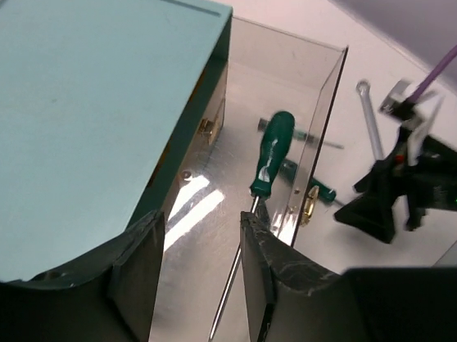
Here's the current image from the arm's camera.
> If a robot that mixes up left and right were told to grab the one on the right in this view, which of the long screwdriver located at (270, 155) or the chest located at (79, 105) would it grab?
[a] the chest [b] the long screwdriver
[a] the chest
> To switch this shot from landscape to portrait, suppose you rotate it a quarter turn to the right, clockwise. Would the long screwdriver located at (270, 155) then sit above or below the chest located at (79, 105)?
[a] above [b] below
[b] below
